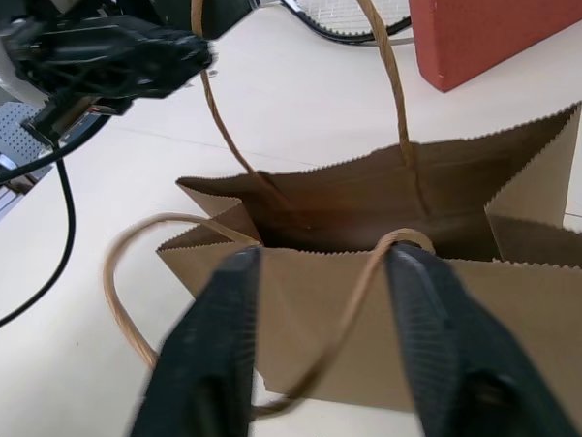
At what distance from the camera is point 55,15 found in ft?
0.444

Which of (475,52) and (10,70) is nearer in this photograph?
(10,70)

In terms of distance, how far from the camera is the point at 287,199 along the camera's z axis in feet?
0.712

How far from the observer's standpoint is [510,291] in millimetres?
119

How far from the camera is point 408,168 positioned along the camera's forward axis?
179mm

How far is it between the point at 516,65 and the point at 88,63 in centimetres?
39.9

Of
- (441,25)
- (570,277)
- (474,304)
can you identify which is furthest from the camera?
(441,25)

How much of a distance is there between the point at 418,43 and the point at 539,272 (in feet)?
1.018

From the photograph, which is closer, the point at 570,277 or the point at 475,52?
the point at 570,277

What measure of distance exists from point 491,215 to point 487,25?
0.291 m

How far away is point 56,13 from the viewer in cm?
13.5

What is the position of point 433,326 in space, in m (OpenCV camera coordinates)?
(0.026, 0.019, 0.069)

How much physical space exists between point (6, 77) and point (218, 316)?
0.139 metres

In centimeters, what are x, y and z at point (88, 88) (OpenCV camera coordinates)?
(-7.1, -4.6, 13.1)

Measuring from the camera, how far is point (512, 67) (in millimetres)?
377

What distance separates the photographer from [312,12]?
0.556 m

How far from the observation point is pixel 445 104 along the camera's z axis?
372mm

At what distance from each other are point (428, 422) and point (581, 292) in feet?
0.227

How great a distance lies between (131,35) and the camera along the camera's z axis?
112mm

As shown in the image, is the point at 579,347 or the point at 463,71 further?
the point at 463,71

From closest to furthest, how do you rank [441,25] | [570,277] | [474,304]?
[474,304] < [570,277] < [441,25]

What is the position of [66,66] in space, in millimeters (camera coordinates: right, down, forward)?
(-78, -53, 130)

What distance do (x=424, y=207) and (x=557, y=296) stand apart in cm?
8.4
